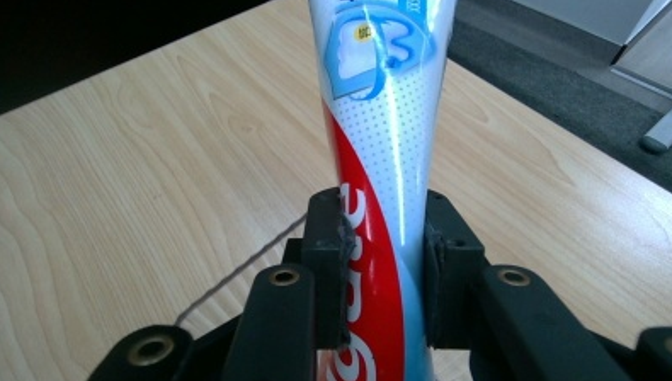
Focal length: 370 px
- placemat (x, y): Not found.
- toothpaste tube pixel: column 383, row 203
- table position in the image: column 111, row 203
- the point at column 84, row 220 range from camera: 10.8 inches.
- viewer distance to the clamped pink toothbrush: Not in view.
